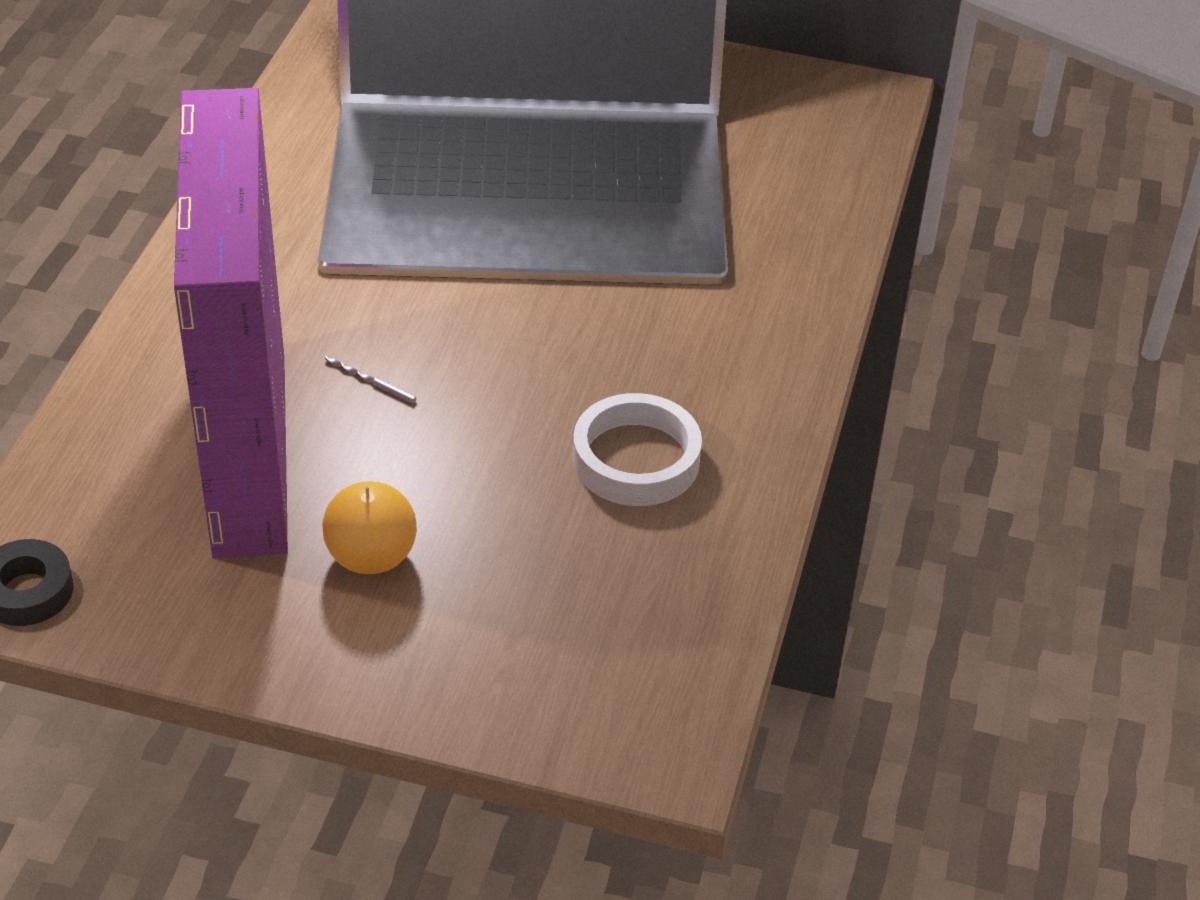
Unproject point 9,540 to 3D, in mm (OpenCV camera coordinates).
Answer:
(-425, 65, 1532)

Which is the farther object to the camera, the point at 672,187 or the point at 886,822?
the point at 886,822

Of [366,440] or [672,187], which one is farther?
[672,187]

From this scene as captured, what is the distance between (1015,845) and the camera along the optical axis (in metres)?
2.481

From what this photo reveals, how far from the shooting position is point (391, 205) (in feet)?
5.896

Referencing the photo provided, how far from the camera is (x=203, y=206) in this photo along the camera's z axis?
1400mm

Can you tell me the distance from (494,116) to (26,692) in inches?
43.17

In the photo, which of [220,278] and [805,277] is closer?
[220,278]

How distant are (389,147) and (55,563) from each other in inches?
21.04

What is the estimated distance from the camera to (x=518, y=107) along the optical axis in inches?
74.82

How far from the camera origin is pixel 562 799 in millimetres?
1395

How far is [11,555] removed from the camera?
58.92 inches

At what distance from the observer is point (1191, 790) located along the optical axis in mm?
2546

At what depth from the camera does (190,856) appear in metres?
2.432

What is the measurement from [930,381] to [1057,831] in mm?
769

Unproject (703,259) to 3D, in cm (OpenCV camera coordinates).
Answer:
(8.6, -15.8, 176.1)

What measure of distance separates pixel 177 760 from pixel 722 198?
3.601 ft
